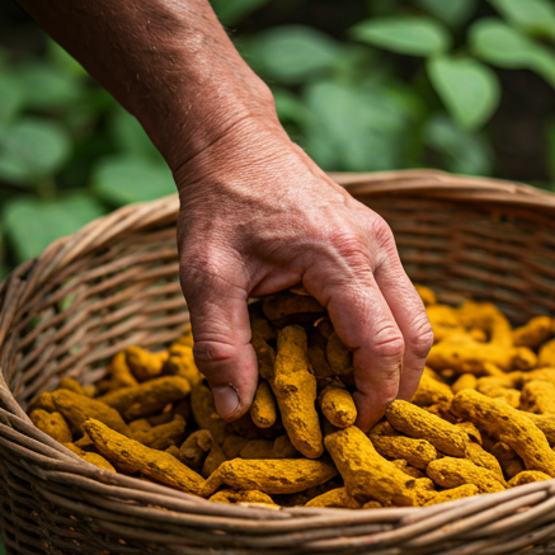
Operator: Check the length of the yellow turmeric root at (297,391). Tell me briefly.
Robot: The longest measurement of the yellow turmeric root at (297,391) is around 0.053 meters.
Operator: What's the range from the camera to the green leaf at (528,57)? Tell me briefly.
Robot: The green leaf at (528,57) appears at a camera distance of 0.707 meters.
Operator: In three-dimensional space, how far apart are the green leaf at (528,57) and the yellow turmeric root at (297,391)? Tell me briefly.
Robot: Straight-line distance, the green leaf at (528,57) to the yellow turmeric root at (297,391): 0.401 meters.
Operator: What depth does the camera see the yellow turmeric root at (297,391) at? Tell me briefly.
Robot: The camera is separated from the yellow turmeric root at (297,391) by 0.402 meters.
